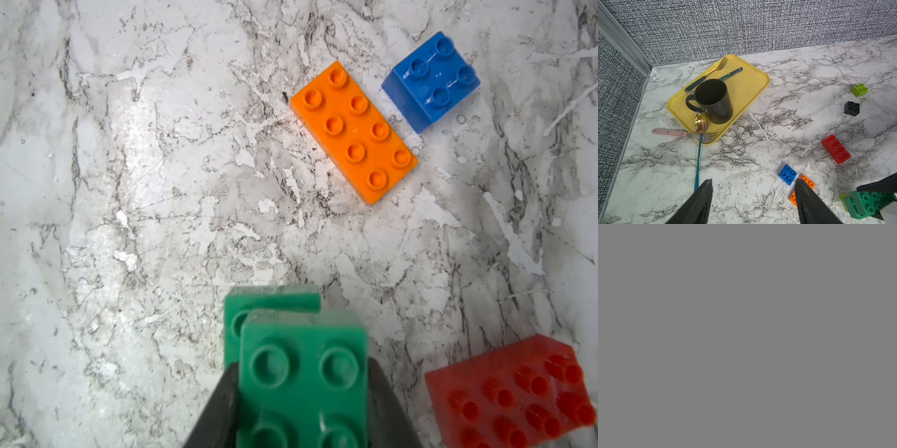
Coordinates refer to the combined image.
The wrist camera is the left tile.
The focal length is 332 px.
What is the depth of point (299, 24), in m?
0.18
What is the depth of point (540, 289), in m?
0.17
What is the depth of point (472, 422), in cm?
14.1
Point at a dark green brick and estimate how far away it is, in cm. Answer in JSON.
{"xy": [304, 401], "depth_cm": 7.7}
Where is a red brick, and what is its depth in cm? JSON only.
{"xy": [509, 401], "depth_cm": 14.4}
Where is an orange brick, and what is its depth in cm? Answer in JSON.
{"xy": [353, 130], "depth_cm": 16.5}
